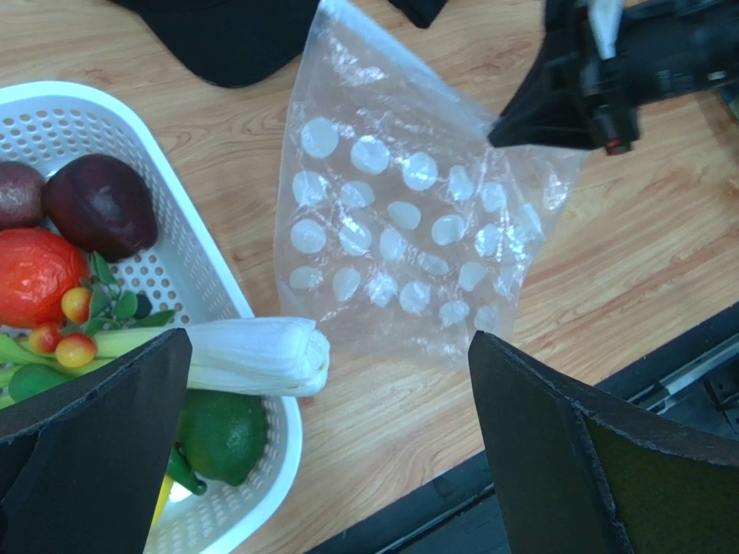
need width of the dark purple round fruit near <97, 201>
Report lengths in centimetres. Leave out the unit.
7.2
